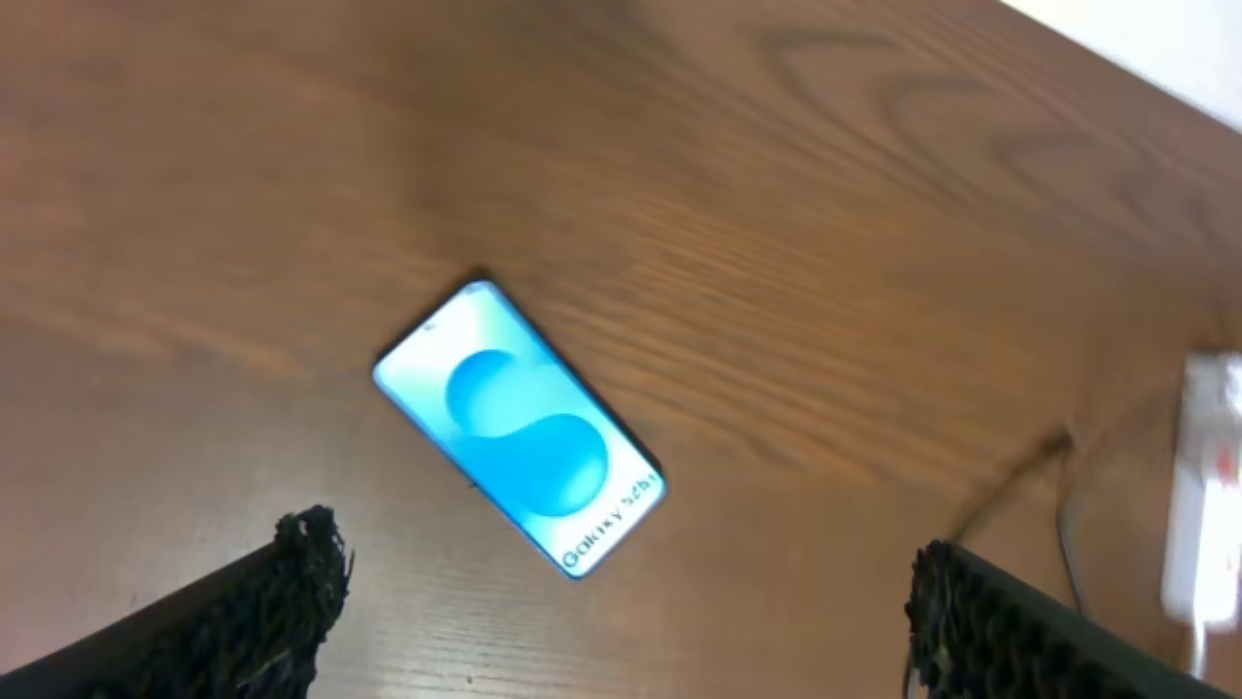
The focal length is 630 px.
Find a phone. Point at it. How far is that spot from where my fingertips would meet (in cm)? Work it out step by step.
Where the fingertips would meet: at (619, 573), depth ~ 9.5 cm
Phone: at (476, 377), depth ~ 32.2 cm
Forward = object depth - fingertip depth = 32.2 - 9.5 = 22.7 cm
Right of the fingertips ~ -7.5 cm
Down from the fingertips ~ -2.0 cm
Straight-line distance = sqrt(forward**2 + right**2 + down**2) = sqrt(22.7**2 + (-7.5)**2 + (-2.0)**2) = 24.0 cm
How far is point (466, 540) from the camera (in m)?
0.326
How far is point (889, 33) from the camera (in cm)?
41.6
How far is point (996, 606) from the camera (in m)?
0.074
